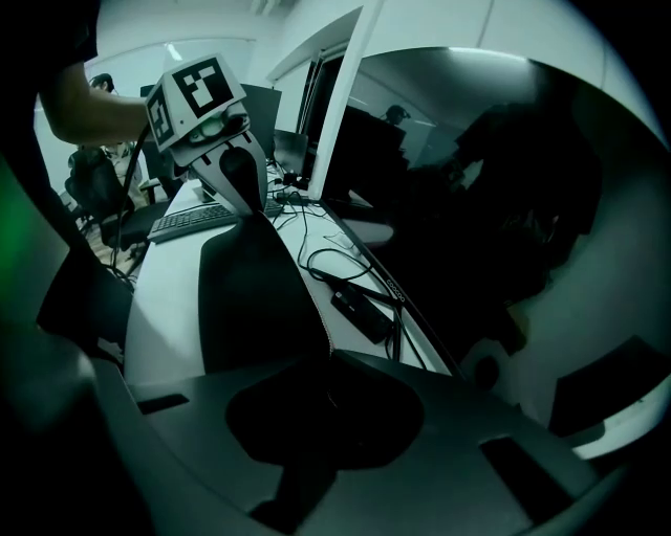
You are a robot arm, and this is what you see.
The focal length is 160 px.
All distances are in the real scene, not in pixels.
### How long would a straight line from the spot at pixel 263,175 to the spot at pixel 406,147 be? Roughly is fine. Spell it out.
Twenty centimetres

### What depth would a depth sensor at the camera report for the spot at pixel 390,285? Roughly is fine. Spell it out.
Twenty-six centimetres

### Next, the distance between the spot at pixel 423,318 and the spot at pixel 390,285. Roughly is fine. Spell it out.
Seven centimetres

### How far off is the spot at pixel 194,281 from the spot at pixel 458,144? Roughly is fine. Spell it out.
Forty-eight centimetres

